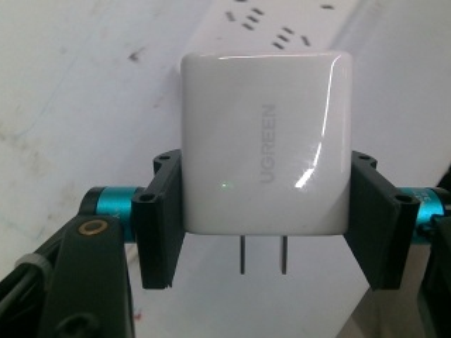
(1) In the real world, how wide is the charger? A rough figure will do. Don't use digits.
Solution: five centimetres
